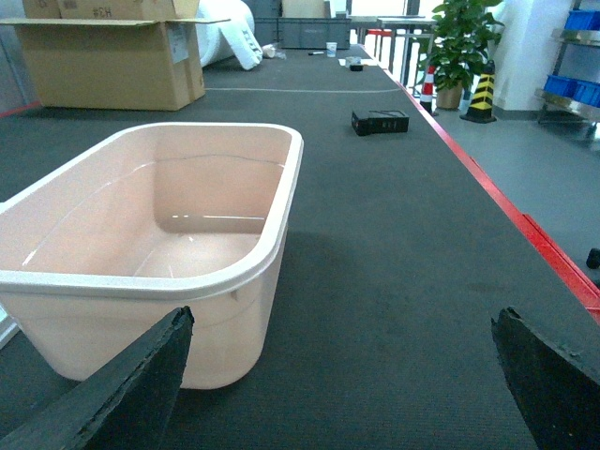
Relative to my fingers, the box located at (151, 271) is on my left.
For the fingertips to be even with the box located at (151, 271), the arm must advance 30.2 cm.
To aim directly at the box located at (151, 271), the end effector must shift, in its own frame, down.
